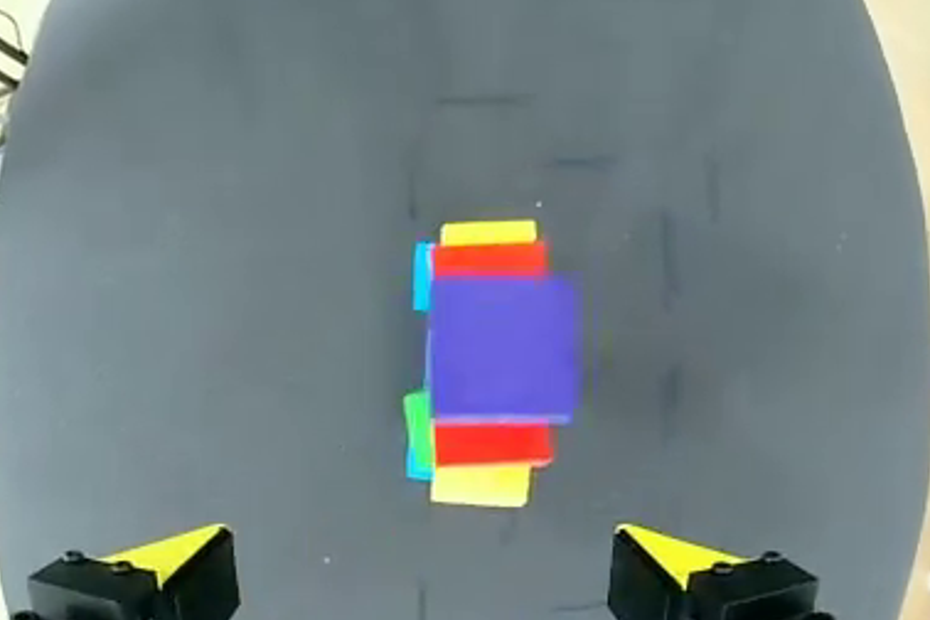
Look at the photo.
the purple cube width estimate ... 3.8 centimeters
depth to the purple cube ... 13.3 centimeters
